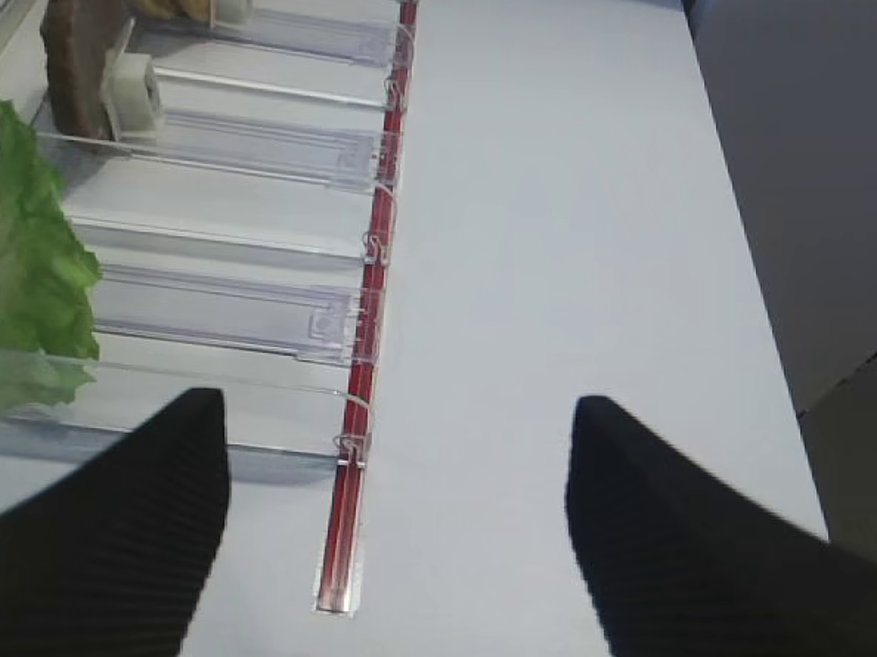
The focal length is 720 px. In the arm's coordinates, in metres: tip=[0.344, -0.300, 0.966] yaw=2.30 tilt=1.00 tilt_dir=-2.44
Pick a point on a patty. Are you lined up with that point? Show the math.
Patty: pixel (81, 45)
Spot straight below the gripper: (381, 624)
Gap right in the picture ~ -0.135 m
Gap up in the picture ~ 0.214 m
Picture right, in the arm's axes = (cos(yaw), sin(yaw)) = (cos(2.30), sin(2.30)) = (-0.666, 0.746)
Picture up, in the arm's axes = (-sin(yaw), cos(yaw)) = (-0.746, -0.666)
Move = gap right * picture right + gap up * picture up = -0.135 * (-0.666, 0.746) + 0.214 * (-0.746, -0.666) = (-0.070, -0.243) m
Goal = tip + move = (0.344, -0.300) + (-0.070, -0.243) = (0.274, -0.543) m
Length of the move = sqrt((-0.070)**2 + (-0.243)**2) = 0.253 m
Lined up (within 0.02 m)? 0.253 >= 0.02, so no
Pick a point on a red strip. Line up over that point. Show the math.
Red strip: pixel (340, 539)
Spot straight below the gripper: (381, 624)
Gap right in the picture ~ -0.017 m
Gap up in the picture ~ 0.030 m
Picture right, in the arm's axes = (cos(yaw), sin(yaw)) = (cos(2.30), sin(2.30)) = (-0.666, 0.746)
Picture up, in the arm's axes = (-sin(yaw), cos(yaw)) = (-0.746, -0.666)
Move = gap right * picture right + gap up * picture up = -0.017 * (-0.666, 0.746) + 0.030 * (-0.746, -0.666) = (-0.011, -0.033) m
Goal = tip + move = (0.344, -0.300) + (-0.011, -0.033) = (0.333, -0.333) m
Length of the move = sqrt((-0.011)**2 + (-0.033)**2) = 0.035 m
Already lined up (within 0.02 m)? 0.035 >= 0.02, so no
